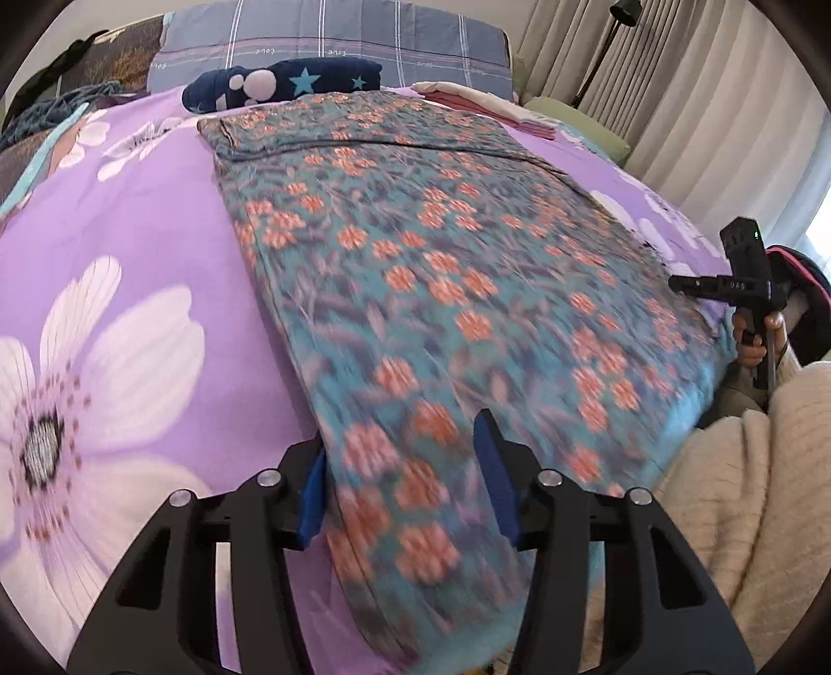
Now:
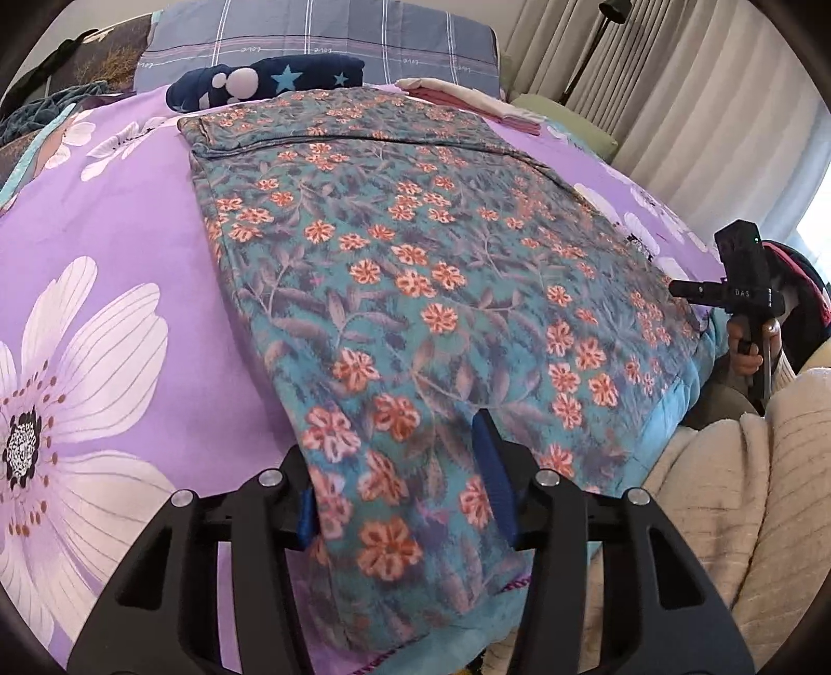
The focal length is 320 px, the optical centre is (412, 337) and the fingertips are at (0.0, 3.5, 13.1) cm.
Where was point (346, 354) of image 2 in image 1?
[386, 361]
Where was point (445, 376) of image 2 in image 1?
[481, 382]
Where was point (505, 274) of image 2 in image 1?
[532, 282]
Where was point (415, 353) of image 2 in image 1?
[452, 360]
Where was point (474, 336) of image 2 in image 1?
[507, 343]
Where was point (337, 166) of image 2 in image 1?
[365, 172]
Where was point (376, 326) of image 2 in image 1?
[414, 333]
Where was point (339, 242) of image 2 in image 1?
[372, 248]
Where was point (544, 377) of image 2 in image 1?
[572, 383]
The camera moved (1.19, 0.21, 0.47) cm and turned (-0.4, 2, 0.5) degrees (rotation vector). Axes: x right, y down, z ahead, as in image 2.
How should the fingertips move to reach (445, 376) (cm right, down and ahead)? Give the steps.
In image 1: (481, 382)
Lens distortion: small
Without the rotation = (481, 382) rotated by (0.4, -2, -0.5) degrees = (470, 379)
Parallax in x = 470 - 445 = 25 px
Pixels from centre = 470 - 412 = 58 px
Depth = (focal length * move right - pixels from centre * move ahead) / parallax = (320 * 1.19 - 58 * 0.47) / 25 = (380.8 - 27.26) / 25 = 353.54 / 25 = 14.1 cm
Right of the camera = (x - centre x) * depth / focal length = (445 - 412) * 14.1 / 320 = 1.5 cm
Down from the camera = (y - centre y) * depth / focal length = (376 - 337) * 14.1 / 320 = 1.7 cm
From the fingertips = (right, down, depth) - fingertips = (1.5, 1.7, 14.1) - (0.0, 3.5, 13.1) = (1.5, -1.8, 1.0) cm
Between the fingers? no
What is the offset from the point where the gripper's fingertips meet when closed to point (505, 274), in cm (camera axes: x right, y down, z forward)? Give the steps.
In image 1: (532, 282)
Lens distortion: too large to triangulate
Estimated depth: about 18.8 cm
Right of the camera: about 5.7 cm
Down from the camera: about -3.8 cm
From the fingertips = (right, down, depth) - fingertips = (5.7, -3.8, 18.8) - (0.0, 3.5, 13.1) = (5.7, -7.3, 5.7) cm
Between the fingers? no
